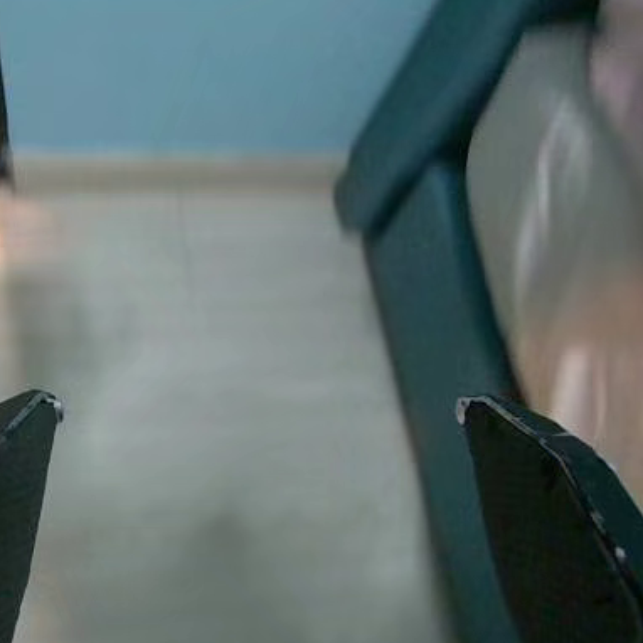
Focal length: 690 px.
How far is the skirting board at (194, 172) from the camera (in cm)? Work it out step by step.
True size ≈ 45.5 cm
Edges: (15, 172), (340, 172)
Apparent size = 340 − 15 = 325 px
Distance = focal length × true size ÷ apparent size = 690 × 45.5 ÷ 325 = 96.6 cm
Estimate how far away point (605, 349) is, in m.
0.502
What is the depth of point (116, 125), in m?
0.867
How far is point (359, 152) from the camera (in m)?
0.931
